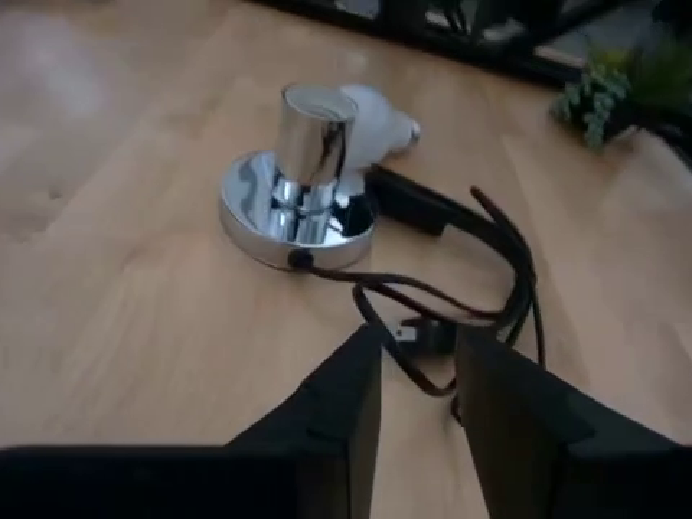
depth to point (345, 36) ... 56 cm
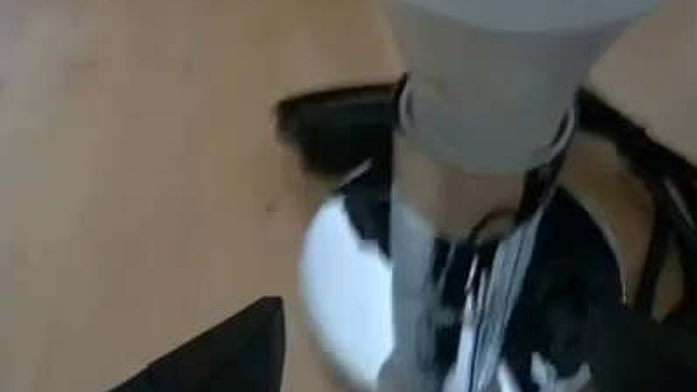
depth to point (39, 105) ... 27 cm
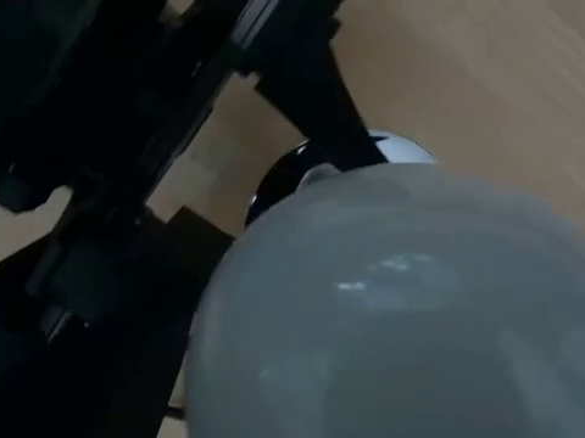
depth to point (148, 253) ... 11 cm
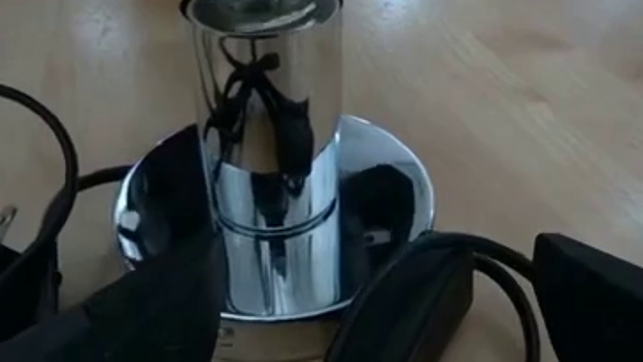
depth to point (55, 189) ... 22 cm
